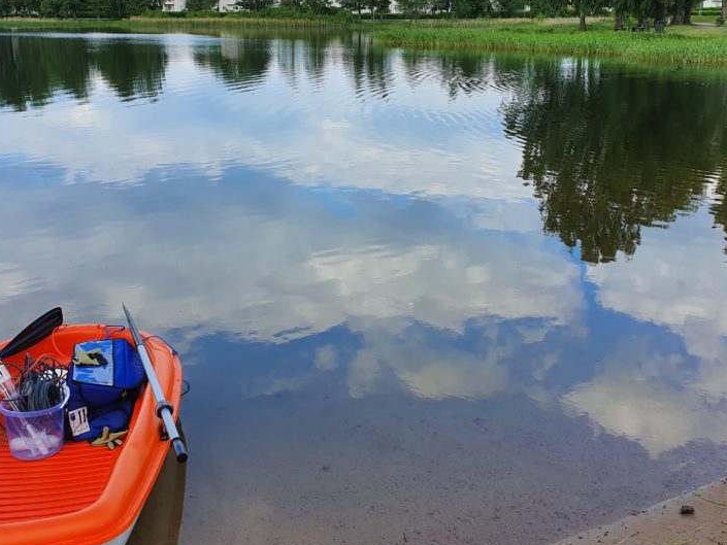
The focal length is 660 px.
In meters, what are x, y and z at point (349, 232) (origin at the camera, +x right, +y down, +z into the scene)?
(-0.22, -0.61, 9.91)

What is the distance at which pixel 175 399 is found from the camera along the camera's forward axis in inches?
195

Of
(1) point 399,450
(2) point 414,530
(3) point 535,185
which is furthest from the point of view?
(3) point 535,185

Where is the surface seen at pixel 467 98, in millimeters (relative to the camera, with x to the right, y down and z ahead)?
(3743, -6283, 23648)

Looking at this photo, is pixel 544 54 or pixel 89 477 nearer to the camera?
pixel 89 477

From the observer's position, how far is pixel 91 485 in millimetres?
4343

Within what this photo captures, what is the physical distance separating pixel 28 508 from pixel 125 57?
1573 inches

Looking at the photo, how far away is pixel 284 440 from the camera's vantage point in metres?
5.30

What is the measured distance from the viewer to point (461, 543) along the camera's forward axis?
430 cm

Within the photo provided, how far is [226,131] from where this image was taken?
17.4 metres

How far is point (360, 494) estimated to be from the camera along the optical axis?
472cm

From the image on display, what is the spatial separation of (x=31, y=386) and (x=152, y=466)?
118 centimetres

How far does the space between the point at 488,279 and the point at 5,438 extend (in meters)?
5.57

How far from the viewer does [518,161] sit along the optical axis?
48.2 ft

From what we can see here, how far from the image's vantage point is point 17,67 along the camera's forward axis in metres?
32.3

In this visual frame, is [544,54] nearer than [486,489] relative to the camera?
No

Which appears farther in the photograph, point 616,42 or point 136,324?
point 616,42

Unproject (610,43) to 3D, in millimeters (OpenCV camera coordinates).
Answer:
(14371, -13319, 38137)

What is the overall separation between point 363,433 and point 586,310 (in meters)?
3.42

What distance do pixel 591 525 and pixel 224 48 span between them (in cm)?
4767

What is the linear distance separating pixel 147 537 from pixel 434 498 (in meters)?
1.92

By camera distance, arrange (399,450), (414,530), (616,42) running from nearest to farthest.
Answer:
(414,530), (399,450), (616,42)

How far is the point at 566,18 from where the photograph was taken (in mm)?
71278
